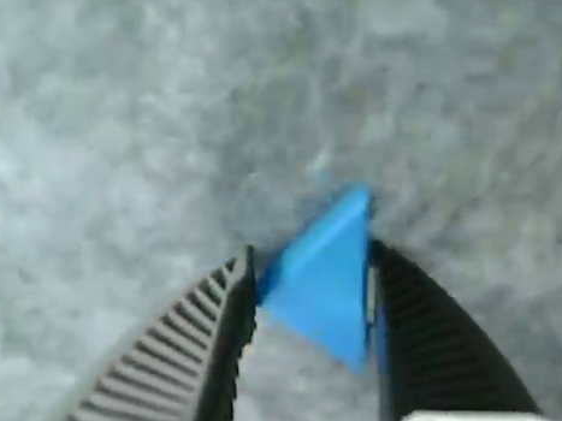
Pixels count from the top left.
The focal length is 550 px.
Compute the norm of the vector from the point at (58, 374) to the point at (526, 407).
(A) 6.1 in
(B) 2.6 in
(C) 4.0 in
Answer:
C
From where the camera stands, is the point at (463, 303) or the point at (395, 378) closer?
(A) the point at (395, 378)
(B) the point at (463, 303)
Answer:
A
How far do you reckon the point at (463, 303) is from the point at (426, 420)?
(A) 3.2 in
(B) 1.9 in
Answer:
B
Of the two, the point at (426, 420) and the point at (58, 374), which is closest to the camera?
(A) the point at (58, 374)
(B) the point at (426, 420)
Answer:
B
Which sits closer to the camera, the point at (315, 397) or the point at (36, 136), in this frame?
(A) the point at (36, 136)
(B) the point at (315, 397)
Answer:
A
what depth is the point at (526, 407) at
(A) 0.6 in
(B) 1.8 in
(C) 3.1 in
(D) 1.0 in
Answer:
C
